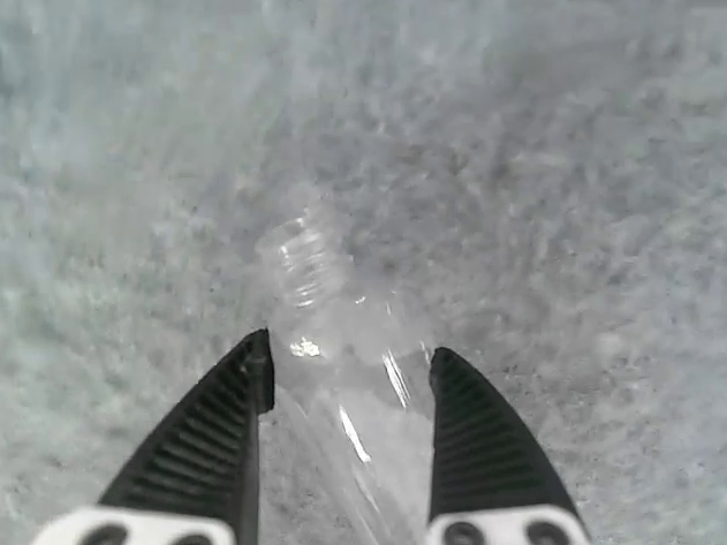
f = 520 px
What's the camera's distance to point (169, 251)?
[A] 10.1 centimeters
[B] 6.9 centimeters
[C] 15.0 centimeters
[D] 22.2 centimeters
C
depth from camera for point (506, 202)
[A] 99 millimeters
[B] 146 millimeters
B
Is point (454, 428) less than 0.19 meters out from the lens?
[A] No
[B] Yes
B
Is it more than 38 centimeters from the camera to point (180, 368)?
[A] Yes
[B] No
B
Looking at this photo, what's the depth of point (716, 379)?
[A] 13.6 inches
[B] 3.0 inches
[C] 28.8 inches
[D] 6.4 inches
D
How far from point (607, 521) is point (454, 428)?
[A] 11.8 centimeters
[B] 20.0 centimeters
A
